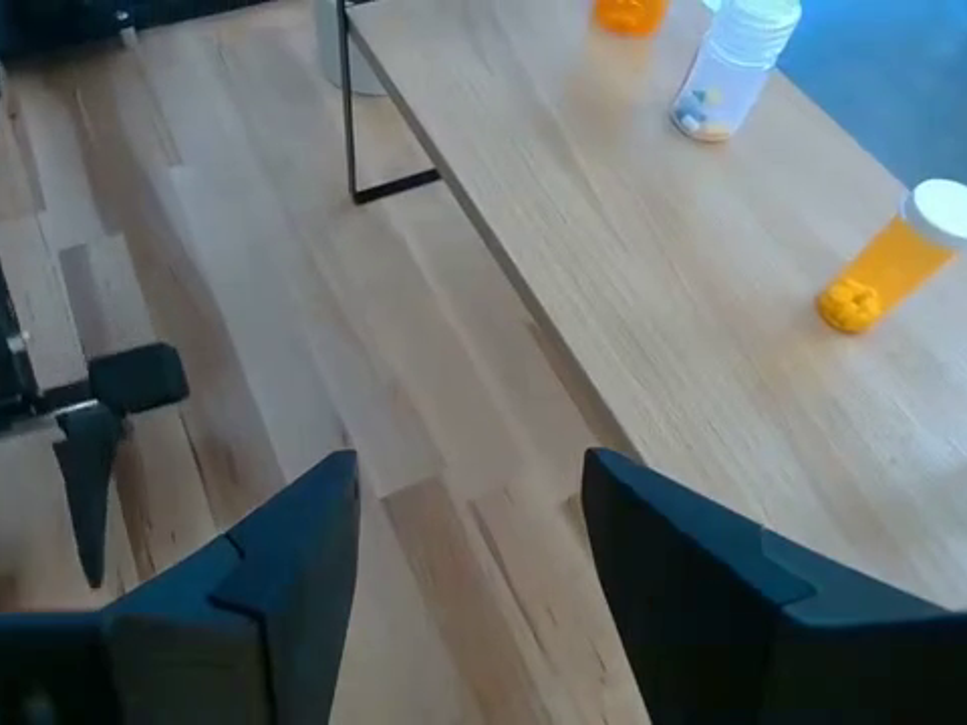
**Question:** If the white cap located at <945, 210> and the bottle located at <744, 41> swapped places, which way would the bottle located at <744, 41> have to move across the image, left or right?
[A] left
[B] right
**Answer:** B

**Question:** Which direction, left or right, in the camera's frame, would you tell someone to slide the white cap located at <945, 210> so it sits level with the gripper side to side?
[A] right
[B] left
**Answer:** B

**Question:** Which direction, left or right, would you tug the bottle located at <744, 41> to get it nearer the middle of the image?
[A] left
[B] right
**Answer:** A

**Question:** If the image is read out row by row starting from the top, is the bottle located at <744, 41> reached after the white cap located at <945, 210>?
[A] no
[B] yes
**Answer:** A

